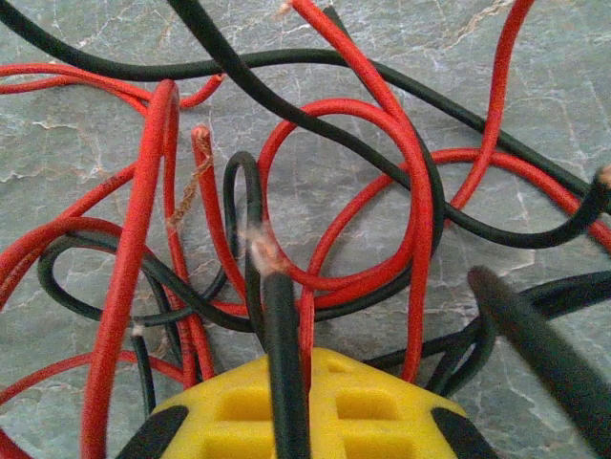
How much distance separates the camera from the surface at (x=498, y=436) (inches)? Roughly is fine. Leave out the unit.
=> 3
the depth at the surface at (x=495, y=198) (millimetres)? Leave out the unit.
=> 93
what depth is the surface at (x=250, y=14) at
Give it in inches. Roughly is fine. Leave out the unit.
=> 5
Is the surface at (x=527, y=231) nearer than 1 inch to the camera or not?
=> No
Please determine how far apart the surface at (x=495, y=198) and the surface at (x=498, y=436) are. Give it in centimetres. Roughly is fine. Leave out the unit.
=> 6
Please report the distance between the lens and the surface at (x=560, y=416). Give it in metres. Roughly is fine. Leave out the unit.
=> 0.08
